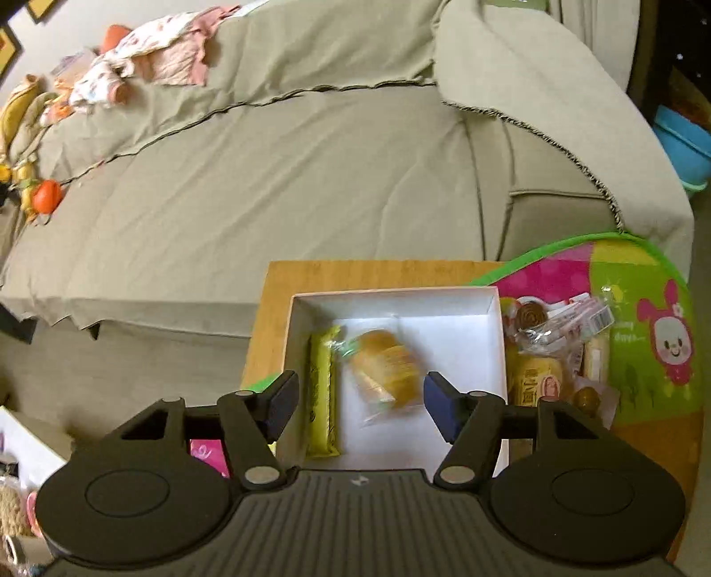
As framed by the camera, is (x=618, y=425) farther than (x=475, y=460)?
Yes

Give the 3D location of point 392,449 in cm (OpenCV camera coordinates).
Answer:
(2.7, 12.7, 27.2)

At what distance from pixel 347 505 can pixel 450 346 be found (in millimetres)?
269

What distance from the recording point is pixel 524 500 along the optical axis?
45 millimetres

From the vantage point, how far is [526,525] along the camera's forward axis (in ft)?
0.129

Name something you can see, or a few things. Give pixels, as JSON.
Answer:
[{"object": "big sofa", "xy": [289, 178]}]

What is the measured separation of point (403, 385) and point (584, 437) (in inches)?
8.48

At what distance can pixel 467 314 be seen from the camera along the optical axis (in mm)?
311

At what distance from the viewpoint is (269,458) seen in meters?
0.062

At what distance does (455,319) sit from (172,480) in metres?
0.295

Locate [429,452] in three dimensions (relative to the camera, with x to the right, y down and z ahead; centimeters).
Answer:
(5.9, 12.8, 26.5)

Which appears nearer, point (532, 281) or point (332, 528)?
point (332, 528)

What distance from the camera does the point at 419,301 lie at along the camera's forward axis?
1.000 ft

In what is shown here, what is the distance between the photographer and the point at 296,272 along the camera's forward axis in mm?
370

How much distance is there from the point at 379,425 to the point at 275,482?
244mm

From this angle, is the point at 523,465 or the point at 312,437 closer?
the point at 523,465

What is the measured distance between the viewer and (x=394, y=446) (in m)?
0.273

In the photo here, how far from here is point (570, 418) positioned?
72mm
